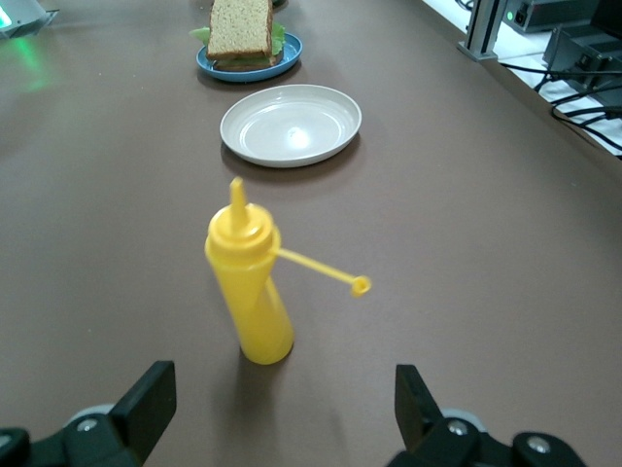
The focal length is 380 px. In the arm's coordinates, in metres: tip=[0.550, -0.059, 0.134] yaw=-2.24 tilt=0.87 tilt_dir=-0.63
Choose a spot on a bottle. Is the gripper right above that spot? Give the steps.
Bottle: pixel (252, 282)
Where the gripper would land: (308, 453)
Gap right in the image ≈ -0.027 m
Gap up in the image ≈ 0.069 m
Image right, in the arm's axes = (cos(yaw), sin(yaw)) = (cos(-2.24), sin(-2.24)) = (-0.620, -0.784)
Image up, in the arm's axes = (-sin(yaw), cos(yaw)) = (0.784, -0.620)
Move = gap right * image right + gap up * image up = -0.027 * (-0.620, -0.784) + 0.069 * (0.784, -0.620) = (0.071, -0.022) m
Goal = tip + move = (0.550, -0.059) + (0.071, -0.022) = (0.621, -0.081) m
Length of the move = sqrt(0.071^2 + (-0.022)^2) = 0.074 m
Lined up (within 0.02 m)? 0.074 >= 0.02, so no
